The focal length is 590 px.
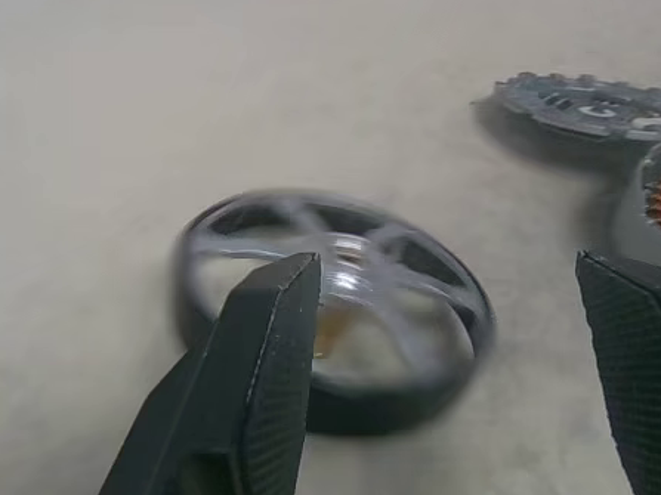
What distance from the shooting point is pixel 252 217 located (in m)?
0.171

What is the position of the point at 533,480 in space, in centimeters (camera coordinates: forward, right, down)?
(13.8, 4.9, 5.7)

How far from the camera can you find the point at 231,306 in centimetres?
7.8

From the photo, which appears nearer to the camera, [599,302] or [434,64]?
[599,302]

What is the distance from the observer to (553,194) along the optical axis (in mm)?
218

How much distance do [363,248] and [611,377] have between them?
0.296ft

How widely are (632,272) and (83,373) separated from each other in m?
0.126

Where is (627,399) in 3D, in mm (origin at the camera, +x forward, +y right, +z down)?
(80, 43, 22)

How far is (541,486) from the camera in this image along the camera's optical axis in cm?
13.7

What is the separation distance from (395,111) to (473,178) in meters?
0.052

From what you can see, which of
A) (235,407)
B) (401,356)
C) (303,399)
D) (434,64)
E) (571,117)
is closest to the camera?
(235,407)

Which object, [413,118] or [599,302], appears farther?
[413,118]

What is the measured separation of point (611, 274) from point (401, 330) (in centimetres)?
7.1

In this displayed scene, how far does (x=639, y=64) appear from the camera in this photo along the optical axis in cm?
30.8

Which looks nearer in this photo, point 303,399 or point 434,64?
point 303,399

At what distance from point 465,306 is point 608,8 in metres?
0.316

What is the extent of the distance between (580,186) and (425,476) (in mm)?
139

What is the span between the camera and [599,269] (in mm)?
91

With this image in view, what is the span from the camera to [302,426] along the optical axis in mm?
88

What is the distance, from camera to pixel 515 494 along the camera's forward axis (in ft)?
0.445

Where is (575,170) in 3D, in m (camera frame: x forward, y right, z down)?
(0.230, 0.102, -0.032)

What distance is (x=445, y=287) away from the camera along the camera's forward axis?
0.158 m

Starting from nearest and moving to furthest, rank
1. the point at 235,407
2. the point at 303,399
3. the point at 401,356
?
the point at 235,407
the point at 303,399
the point at 401,356
